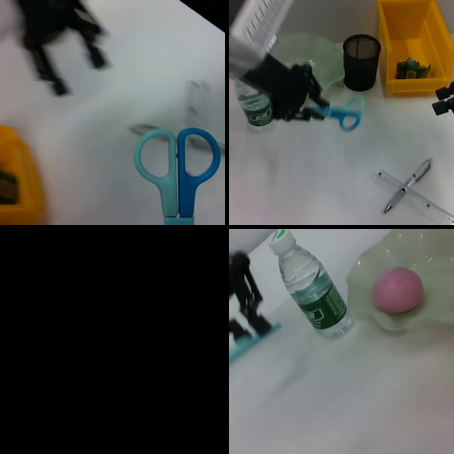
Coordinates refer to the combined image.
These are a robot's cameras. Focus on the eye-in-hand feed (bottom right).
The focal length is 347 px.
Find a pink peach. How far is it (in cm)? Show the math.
Position in the image: (396, 290)
Endpoints: (372, 294), (422, 287)
Size in pixels = sqrt((422 - 372)^2 + (294 - 287)^2) = 50 px
Physical size ≈ 6.4 cm
Depth = focal length * physical size / size in pixels = 347 * 6.4 / 50 = 44.4 cm
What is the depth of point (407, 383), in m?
0.40
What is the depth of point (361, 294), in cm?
48.9
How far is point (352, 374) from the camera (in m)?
0.45
